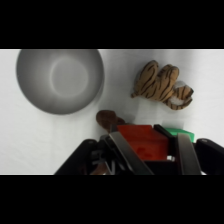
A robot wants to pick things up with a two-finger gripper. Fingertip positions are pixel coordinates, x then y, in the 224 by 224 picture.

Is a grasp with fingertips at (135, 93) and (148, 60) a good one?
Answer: No

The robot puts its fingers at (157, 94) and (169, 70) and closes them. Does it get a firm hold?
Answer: No

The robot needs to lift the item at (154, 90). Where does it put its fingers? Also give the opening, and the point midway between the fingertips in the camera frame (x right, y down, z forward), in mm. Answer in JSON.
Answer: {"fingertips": [[155, 101], [170, 63]], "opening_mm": 90, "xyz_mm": [114, -69, 272]}

